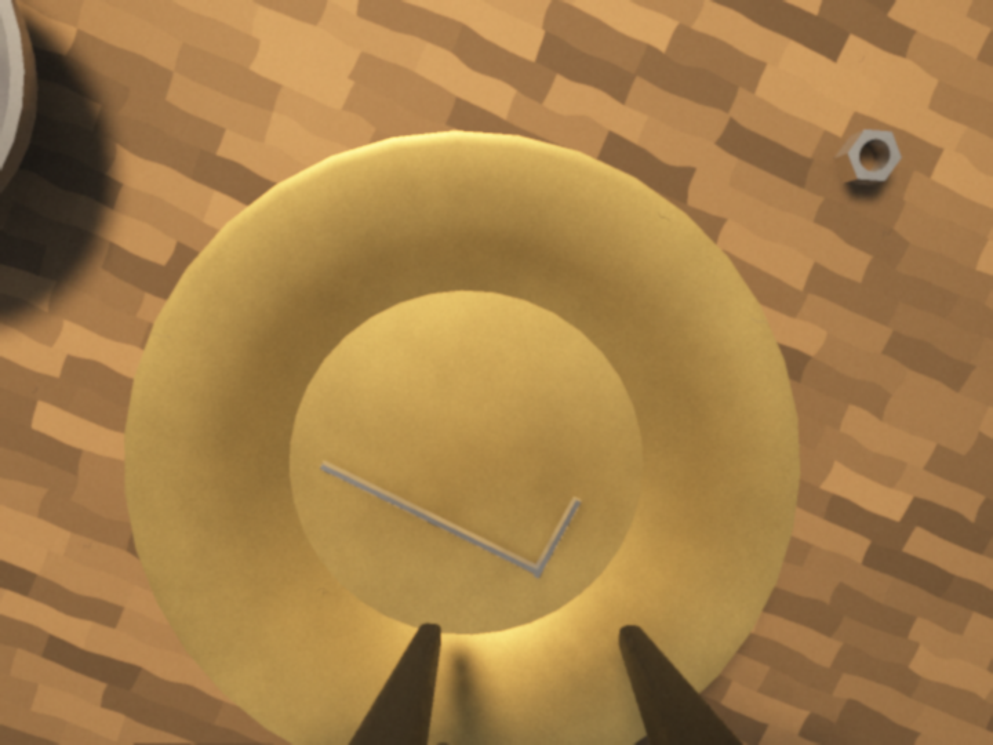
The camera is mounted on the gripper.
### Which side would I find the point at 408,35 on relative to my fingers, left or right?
left

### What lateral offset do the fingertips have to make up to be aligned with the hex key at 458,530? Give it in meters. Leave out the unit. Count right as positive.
-0.019

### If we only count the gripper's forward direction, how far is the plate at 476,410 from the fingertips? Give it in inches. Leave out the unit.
1.1

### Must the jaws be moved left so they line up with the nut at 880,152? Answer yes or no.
No

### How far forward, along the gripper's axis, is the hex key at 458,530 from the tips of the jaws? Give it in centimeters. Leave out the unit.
2.7

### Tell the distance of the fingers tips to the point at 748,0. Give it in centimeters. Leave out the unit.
17.7

